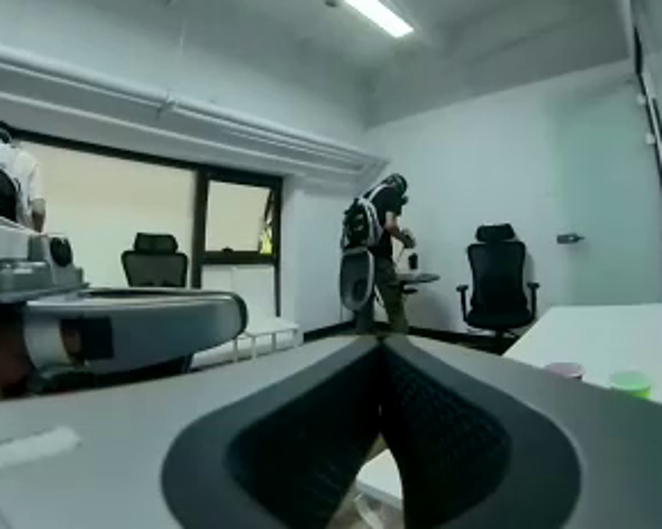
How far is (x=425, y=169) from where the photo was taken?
12.091ft

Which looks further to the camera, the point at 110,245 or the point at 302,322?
the point at 302,322

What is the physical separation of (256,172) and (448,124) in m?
2.222

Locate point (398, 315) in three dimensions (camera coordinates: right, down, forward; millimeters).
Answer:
(524, 417, 2776)

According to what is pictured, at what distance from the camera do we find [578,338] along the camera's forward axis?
90.8 centimetres

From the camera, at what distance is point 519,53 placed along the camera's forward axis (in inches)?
108.33

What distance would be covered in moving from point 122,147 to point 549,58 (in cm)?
411.1

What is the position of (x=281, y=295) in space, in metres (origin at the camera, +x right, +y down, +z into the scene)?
(-0.557, 0.354, 4.080)

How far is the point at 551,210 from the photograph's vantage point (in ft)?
8.908

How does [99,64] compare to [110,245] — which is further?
[110,245]

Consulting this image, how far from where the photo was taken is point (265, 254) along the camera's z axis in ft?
13.114

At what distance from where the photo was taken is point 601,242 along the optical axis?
7.943 feet

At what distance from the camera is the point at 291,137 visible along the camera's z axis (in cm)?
319.0

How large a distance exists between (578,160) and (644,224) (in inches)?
31.75

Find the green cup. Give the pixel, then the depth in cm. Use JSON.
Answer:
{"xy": [631, 384], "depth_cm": 41.1}

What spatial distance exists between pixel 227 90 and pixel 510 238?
3084 millimetres

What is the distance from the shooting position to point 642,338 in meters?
0.770

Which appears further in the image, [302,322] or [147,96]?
[302,322]
